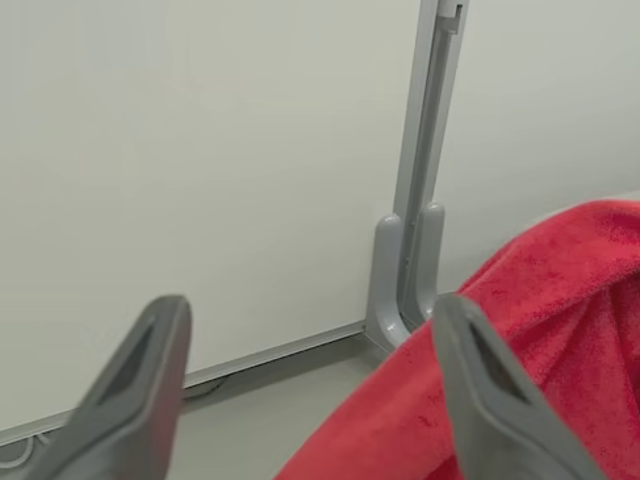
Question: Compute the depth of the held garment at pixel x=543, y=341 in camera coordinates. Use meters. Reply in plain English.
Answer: The camera is separated from the held garment at pixel x=543, y=341 by 0.181 m.

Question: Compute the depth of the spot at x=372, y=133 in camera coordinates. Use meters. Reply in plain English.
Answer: The camera is separated from the spot at x=372, y=133 by 0.784 m.

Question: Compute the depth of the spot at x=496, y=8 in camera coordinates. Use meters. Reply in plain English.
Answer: The camera is separated from the spot at x=496, y=8 by 0.806 m.

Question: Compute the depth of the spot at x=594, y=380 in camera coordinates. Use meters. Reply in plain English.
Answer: The camera is separated from the spot at x=594, y=380 by 0.180 m.

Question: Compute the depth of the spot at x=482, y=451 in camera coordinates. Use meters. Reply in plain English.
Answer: The camera is separated from the spot at x=482, y=451 by 0.076 m.

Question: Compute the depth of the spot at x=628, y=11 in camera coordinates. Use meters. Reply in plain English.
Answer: The camera is separated from the spot at x=628, y=11 by 0.930 m.

